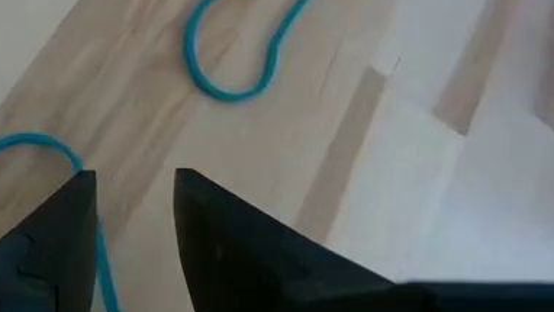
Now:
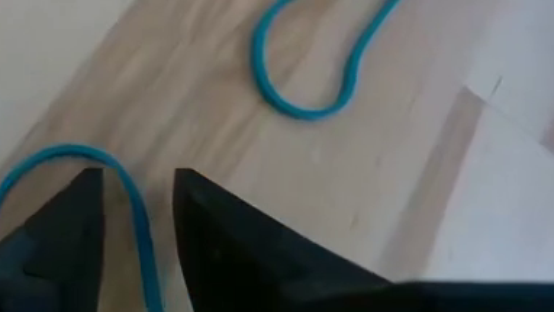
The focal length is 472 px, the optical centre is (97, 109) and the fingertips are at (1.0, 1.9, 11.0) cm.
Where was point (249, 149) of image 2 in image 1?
[182, 130]
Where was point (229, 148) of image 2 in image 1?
[165, 130]
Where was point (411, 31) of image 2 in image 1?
[324, 17]
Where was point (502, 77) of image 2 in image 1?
[401, 57]
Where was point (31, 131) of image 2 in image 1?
out of view
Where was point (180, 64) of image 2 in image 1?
[122, 55]
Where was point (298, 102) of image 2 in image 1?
[225, 86]
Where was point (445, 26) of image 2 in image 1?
[354, 12]
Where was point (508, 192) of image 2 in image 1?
[403, 156]
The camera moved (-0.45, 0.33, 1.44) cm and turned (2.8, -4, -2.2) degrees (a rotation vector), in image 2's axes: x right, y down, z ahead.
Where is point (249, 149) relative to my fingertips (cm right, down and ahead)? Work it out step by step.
Same point in image 1: (182, 130)
Lens distortion: small
With the camera's turn undone = (182, 130) rotated by (-2.8, 4, 2.2) degrees = (216, 158)
Shift in x = 216 - 249 = -33 px
Pixels from centre = 216 - 97 = 119 px
Depth = (focal length * move right - pixels from centre * move ahead) / shift = (472 * (-0.45) - 119 * 1.44) / (-33) = (-212.4 - 171.36) / (-33) = -383.76 / (-33) = 11.6 cm
Right of the camera = (x - centre x) * depth / focal length = (249 - 97) * 11.6 / 472 = 3.7 cm
Down from the camera = (y - centre y) * depth / focal length = (149 - 109) * 11.6 / 472 = 1.0 cm
From the fingertips = (right, down, depth) - fingertips = (3.7, 1.0, 11.6) - (1.0, 1.9, 11.0) = (2.7, -0.9, 0.6) cm
Between the fingers? maybe
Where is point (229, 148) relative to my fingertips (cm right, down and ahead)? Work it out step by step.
Same point in image 1: (165, 130)
Lens distortion: small
With the camera's turn undone = (165, 130) rotated by (-2.8, 4, 2.2) degrees = (198, 157)
Shift in x = 198 - 229 = -31 px
Pixels from centre = 198 - 97 = 101 px
Depth = (focal length * move right - pixels from centre * move ahead) / shift = (472 * (-0.45) - 101 * 1.44) / (-31) = (-212.4 - 145.44) / (-31) = -357.84 / (-31) = 11.5 cm
Right of the camera = (x - centre x) * depth / focal length = (229 - 97) * 11.5 / 472 = 3.2 cm
Down from the camera = (y - centre y) * depth / focal length = (148 - 109) * 11.5 / 472 = 1.0 cm
From the fingertips = (right, down, depth) - fingertips = (3.2, 1.0, 11.5) - (1.0, 1.9, 11.0) = (2.2, -0.9, 0.5) cm
Between the fingers? maybe
